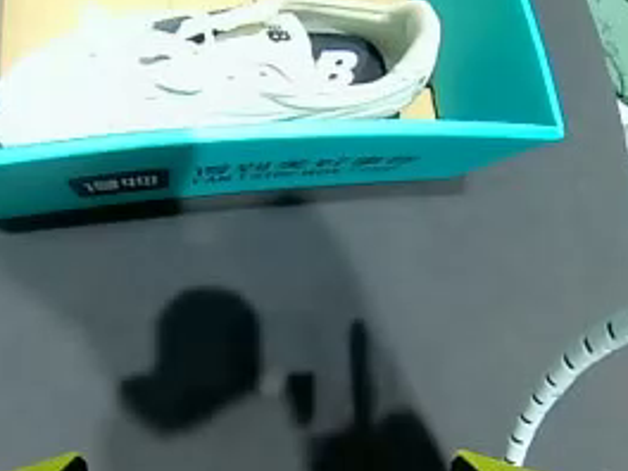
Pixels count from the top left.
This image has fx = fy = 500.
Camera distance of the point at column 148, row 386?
12.9 in

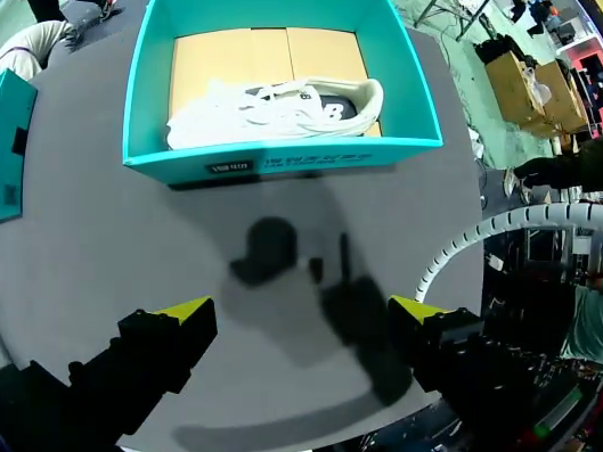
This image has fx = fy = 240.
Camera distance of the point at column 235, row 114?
9.9 in

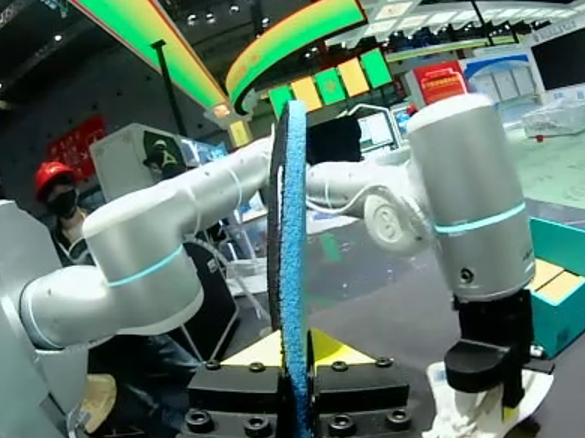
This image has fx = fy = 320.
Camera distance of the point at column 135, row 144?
189.3 in

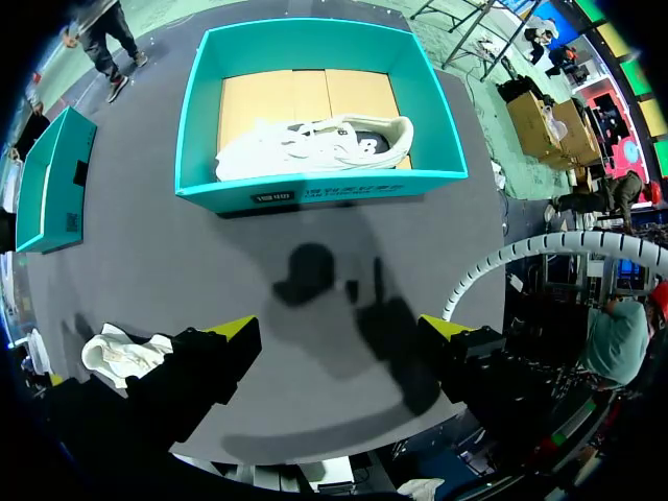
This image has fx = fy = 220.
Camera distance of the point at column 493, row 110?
57.6 in

